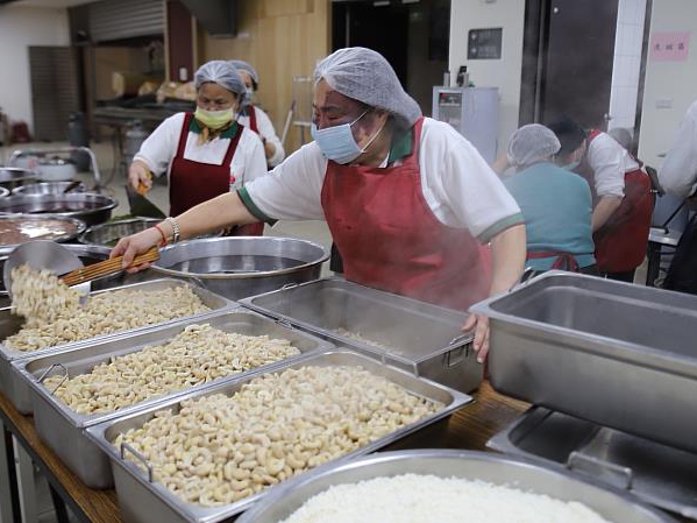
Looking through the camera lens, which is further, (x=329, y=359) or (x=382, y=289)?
(x=382, y=289)

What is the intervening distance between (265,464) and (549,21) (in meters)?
4.97

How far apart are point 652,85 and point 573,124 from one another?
4.93 feet

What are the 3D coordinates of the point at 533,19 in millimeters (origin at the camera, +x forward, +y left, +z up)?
(5348, -1450, 1901)

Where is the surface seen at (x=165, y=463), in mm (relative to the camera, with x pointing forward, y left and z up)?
(1152, 316, -349)

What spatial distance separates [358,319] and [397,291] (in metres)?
0.18

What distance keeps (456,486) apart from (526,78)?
4.96 m

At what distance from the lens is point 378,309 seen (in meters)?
1.86

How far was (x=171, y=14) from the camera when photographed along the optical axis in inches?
442

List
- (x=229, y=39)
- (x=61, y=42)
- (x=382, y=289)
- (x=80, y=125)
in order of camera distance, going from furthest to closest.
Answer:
(x=61, y=42) → (x=80, y=125) → (x=229, y=39) → (x=382, y=289)

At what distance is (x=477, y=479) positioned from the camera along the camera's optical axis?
1102 millimetres

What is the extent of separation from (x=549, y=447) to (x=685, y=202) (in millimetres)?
3006

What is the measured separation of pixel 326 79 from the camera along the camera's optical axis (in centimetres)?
183

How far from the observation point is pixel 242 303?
186cm

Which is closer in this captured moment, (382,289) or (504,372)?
(504,372)

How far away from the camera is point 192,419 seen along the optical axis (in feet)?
4.16

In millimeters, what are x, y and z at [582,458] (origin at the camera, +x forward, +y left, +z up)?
(1061, -363, -306)

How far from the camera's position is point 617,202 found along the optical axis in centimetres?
380

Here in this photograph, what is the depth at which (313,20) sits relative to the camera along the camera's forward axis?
851 centimetres

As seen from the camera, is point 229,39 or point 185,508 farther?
point 229,39

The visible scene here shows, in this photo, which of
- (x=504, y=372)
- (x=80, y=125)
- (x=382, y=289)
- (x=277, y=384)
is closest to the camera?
(x=504, y=372)

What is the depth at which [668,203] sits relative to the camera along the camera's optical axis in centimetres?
436

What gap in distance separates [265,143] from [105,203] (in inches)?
51.0
